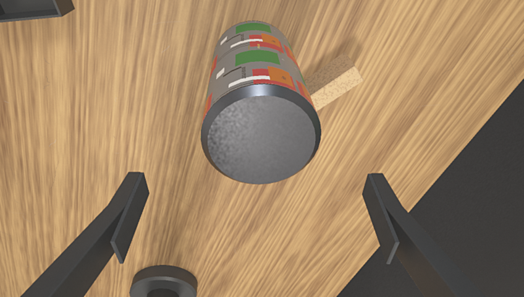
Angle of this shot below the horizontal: 54°
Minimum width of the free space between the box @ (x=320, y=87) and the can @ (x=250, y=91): 11mm
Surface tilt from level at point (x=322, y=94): 0°
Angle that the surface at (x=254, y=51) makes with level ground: 90°
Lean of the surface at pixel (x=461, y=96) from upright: 90°
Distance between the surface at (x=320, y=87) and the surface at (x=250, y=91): 117mm
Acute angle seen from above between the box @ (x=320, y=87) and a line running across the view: 37°
